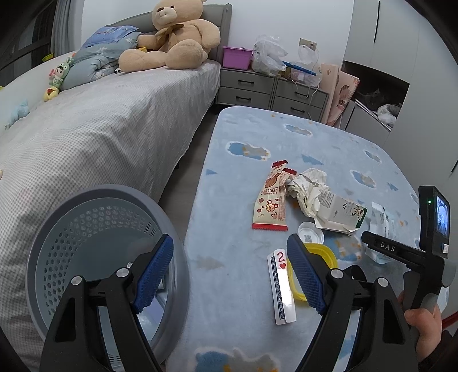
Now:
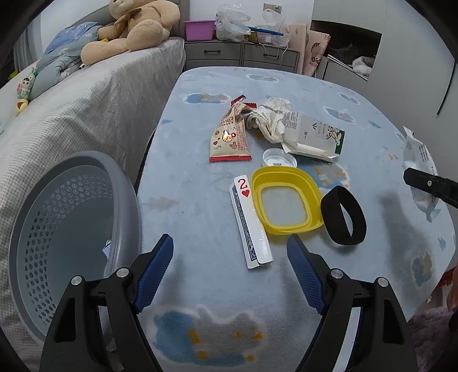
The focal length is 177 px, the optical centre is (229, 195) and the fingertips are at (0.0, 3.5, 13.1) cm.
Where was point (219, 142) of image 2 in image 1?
[263, 211]
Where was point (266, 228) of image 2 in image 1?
[294, 295]
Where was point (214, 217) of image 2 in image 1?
[253, 282]
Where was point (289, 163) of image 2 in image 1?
[317, 236]
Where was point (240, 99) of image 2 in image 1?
[282, 164]
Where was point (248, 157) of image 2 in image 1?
[284, 227]
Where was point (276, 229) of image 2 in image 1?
[301, 296]
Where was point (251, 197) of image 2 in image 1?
[286, 270]
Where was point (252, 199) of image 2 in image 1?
[287, 271]
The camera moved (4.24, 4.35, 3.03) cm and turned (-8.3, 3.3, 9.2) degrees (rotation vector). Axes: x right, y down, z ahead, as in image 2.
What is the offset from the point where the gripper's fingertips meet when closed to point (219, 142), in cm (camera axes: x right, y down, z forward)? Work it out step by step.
In image 1: (263, 211)
Lens distortion: small
Without the rotation = (263, 211) rotated by (8.3, -3.3, -9.2) degrees = (253, 181)
Shift in y = 181 − 142 = 39 px
Pixels from centre = 181 − 195 = -14 px
Depth = (focal length × move down − pixels from centre × move ahead) / shift = (177 × 4.35 − (-14) × 3.03) / 39 = (769.95 − (-42.42)) / 39 = 812.37 / 39 = 20.8 cm
Right of the camera ≈ -1.2 cm
Down from the camera ≈ -6.4 cm
From the fingertips = (right, down, depth) − fingertips = (-1.2, -6.4, 20.8) − (0.0, 3.5, 13.1) = (-1.2, -9.9, 7.7) cm
Would closing now pinch that exact spot? no
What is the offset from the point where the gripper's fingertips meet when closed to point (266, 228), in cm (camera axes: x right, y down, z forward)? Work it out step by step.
In image 1: (294, 295)
Lens distortion: too large to triangulate
Depth by eye ≈ 14.1 cm
Right of the camera = (x − centre x) × depth / focal length = (266 − 229) × 14.1 / 177 = 2.9 cm
Down from the camera = (y − centre y) × depth / focal length = (228 − 195) × 14.1 / 177 = 2.6 cm
From the fingertips = (right, down, depth) − fingertips = (2.9, 2.6, 14.1) − (0.0, 3.5, 13.1) = (2.9, -0.9, 1.0) cm
Would closing now pinch that exact spot? maybe
